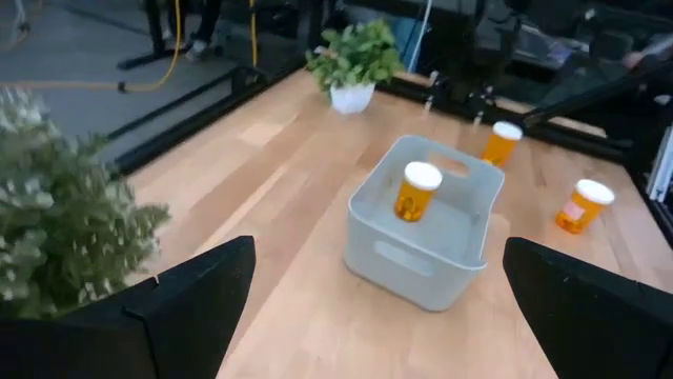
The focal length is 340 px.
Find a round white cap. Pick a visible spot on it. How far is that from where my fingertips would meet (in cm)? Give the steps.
Where the fingertips would meet: pixel (371, 252), depth ≈ 11.0 cm
Round white cap: pixel (506, 130), depth ≈ 58.0 cm
Ahead = object depth - fingertip depth = 58.0 - 11.0 = 47.0 cm
Right of the fingertips ≈ 27.5 cm
Down from the fingertips ≈ -12.7 cm
Straight-line distance = √(ahead² + right² + down²) = √(47.0² + 27.5² + (-12.7)²) = 55.9 cm
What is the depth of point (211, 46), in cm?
297.3
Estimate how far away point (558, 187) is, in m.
0.569
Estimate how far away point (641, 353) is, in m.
0.061
